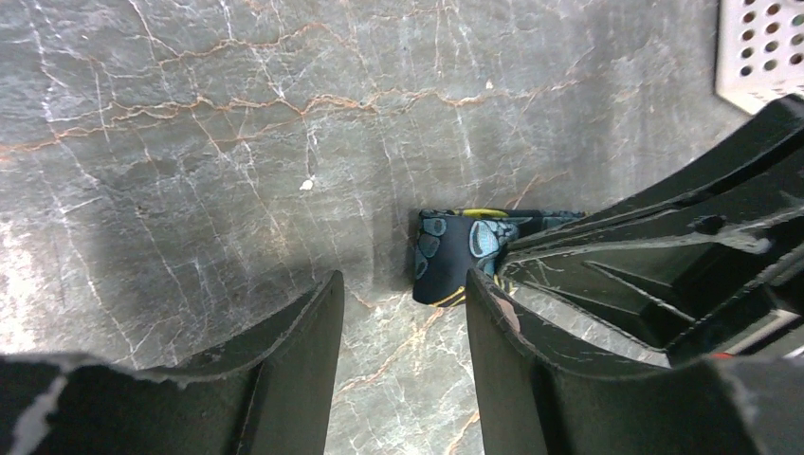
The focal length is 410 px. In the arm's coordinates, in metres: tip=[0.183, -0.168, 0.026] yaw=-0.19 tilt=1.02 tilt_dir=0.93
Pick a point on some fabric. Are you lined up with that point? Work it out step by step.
Fabric: pixel (465, 236)
Going straight down, the gripper lands at: (374, 274)
Offset right in the picture ≈ 0.030 m
Offset up in the picture ≈ 0.015 m
Picture right, in the arm's axes = (cos(yaw), sin(yaw)) = (cos(-0.19), sin(-0.19)) = (0.982, -0.189)
Picture up, in the arm's axes = (-sin(yaw), cos(yaw)) = (0.189, 0.982)
Move = offset right × picture right + offset up × picture up = 0.030 × (0.982, -0.189) + 0.015 × (0.189, 0.982) = (0.032, 0.009) m
New position = tip + move = (0.183, -0.168) + (0.032, 0.009) = (0.215, -0.159) m
Length of the move = √(0.032² + 0.009²) = 0.033 m
Lined up (within 0.02 m)? 0.033 ≥ 0.02, so no
